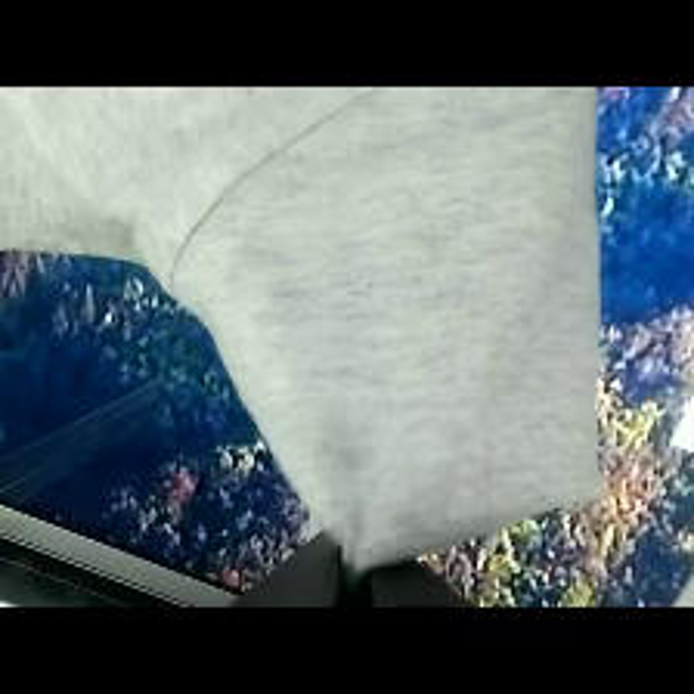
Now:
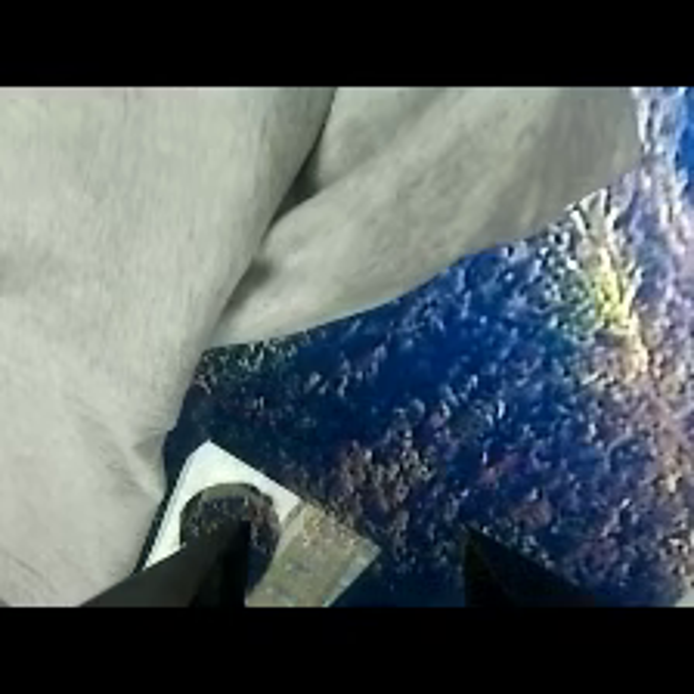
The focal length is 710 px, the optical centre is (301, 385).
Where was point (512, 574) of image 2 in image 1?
on the gripper
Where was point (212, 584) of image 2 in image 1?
on the gripper
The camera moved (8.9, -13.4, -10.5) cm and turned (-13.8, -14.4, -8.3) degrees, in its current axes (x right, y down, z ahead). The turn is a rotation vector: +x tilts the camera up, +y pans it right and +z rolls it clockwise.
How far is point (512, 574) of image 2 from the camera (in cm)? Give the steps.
Match in image 1: it moves with the camera, so can't triangulate
Depth ≈ 12.9 cm
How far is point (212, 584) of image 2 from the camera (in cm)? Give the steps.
Match in image 1: it moves with the camera, so can't triangulate
Depth ≈ 13.1 cm
